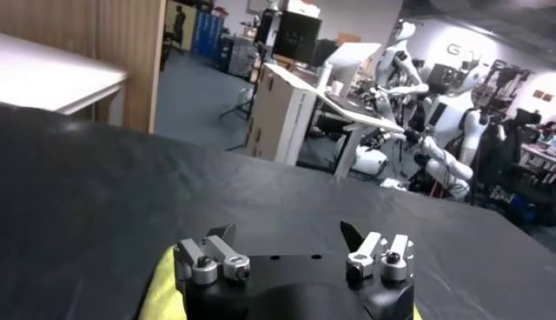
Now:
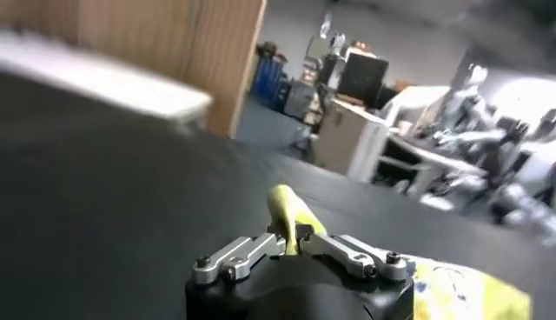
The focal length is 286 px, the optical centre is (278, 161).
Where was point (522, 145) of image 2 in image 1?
[440, 98]
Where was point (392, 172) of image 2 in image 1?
[332, 127]
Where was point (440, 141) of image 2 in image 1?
[376, 95]
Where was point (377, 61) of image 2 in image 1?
[310, 18]
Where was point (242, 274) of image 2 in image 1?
moved
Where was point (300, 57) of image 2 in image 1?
[241, 10]
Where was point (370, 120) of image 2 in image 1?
[297, 87]
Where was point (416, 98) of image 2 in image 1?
[349, 57]
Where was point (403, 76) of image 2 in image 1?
[345, 28]
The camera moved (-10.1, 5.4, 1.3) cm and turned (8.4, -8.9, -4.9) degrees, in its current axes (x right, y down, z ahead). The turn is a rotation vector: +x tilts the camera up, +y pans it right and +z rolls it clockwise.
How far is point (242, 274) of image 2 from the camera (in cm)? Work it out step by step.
Match in image 1: it moved, so can't triangulate
Depth by eye ≈ 14.5 cm
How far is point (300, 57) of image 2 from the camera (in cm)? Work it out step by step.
Match in image 1: (241, 10)
Lens distortion: small
With the camera's turn undone = (241, 10) rotated by (-8.4, 8.9, 4.9) degrees = (297, 60)
Parallax in x = 297 − 300 = -3 px, too small to triangulate
Depth by eye ≈ 711.1 cm
